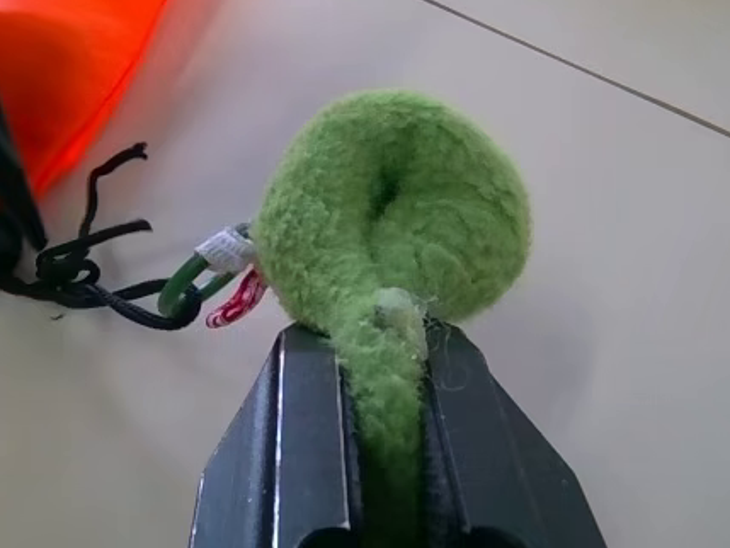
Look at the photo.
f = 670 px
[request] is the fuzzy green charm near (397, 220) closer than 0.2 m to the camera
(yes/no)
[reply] yes
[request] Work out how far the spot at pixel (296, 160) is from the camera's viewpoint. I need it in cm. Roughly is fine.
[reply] approx. 10 cm
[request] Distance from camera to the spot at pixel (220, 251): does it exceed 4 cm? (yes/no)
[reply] yes
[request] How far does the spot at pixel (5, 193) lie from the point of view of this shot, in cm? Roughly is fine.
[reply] approx. 14 cm
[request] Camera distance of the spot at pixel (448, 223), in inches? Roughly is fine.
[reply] approx. 4 in
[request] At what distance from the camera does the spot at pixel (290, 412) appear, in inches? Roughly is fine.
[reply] approx. 3 in
